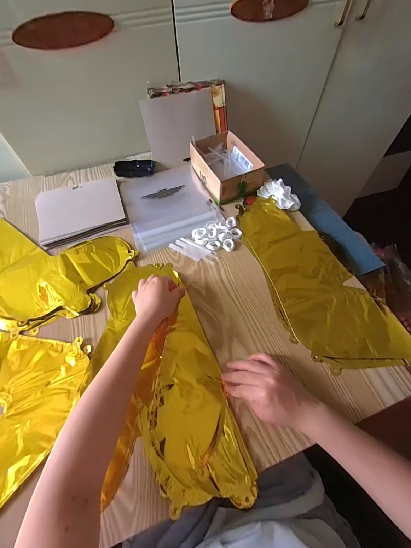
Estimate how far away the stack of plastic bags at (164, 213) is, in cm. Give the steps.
Endpoints: (134, 238), (220, 209)
Real span ≈ 23.2 cm
Apparent span = sqrt((220 - 134)^2 + (238 - 209)^2) = 91 px
Focal length ≈ 230 px
Distance from the camera = focal length * real span / apparent span = 230 * 23.2 / 91 = 58.6 cm
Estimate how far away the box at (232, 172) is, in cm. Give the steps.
Endpoints: (213, 135), (240, 198)
Real span ≈ 17.9 cm
Apparent span = sqrt((240 - 213)^2 + (198 - 135)^2) = 69 px
Distance from the camera = focal length * real span / apparent span = 230 * 17.9 / 69 = 59.7 cm
